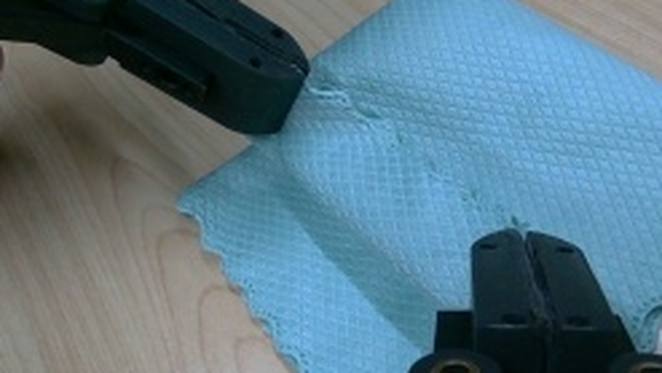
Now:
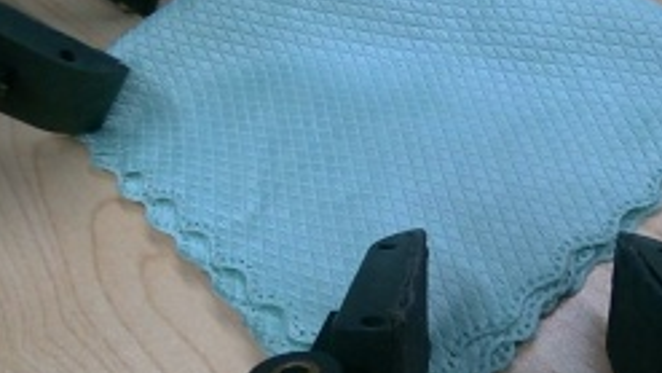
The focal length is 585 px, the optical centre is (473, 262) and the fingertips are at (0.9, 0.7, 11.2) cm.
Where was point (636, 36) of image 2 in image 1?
out of view
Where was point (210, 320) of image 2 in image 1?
out of view
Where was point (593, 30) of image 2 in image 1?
[631, 129]
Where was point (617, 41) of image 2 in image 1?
[653, 139]
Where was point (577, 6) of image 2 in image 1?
[616, 106]
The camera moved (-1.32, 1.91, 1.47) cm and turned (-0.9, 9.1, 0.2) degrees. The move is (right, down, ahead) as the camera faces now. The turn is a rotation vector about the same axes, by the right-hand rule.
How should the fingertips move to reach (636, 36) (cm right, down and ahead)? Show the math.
Same point in image 1: out of view, so can't triangulate
Estimated depth: about 14.2 cm
Right of the camera = (x - centre x) * depth / focal length = (636 - 473) * 14.2 / 585 = 4.0 cm
Down from the camera = (y - centre y) * depth / focal length = (36 - 262) * 14.2 / 585 = -5.5 cm
From the fingertips = (right, down, depth) - fingertips = (4.0, -5.5, 14.2) - (0.9, 0.7, 11.2) = (3.1, -6.2, 3.0) cm
Is that point where the fingertips would close? no
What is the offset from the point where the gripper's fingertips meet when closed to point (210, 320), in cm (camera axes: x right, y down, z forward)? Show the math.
Same point in image 1: out of view, so can't triangulate
Estimated depth: about 11.7 cm
Right of the camera = (x - centre x) * depth / focal length = (210 - 473) * 11.7 / 585 = -5.3 cm
Down from the camera = (y - centre y) * depth / focal length = (320 - 262) * 11.7 / 585 = 1.2 cm
From the fingertips = (right, down, depth) - fingertips = (-5.3, 1.2, 11.7) - (0.9, 0.7, 11.2) = (-6.2, 0.5, 0.5) cm
Is that point where the fingertips would close? no
